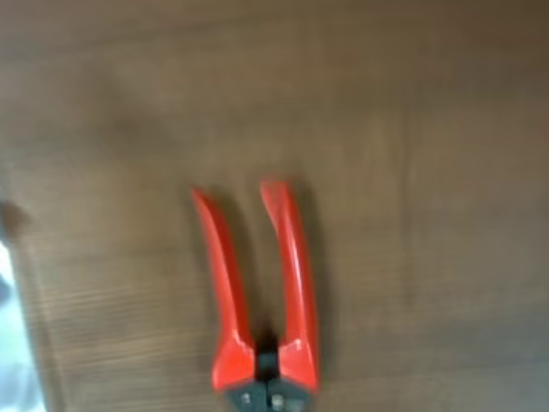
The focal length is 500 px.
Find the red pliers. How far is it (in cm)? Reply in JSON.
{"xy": [265, 378], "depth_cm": 23.5}
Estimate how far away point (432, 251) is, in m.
0.240
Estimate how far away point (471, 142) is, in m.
0.236
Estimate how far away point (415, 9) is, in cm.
23.4
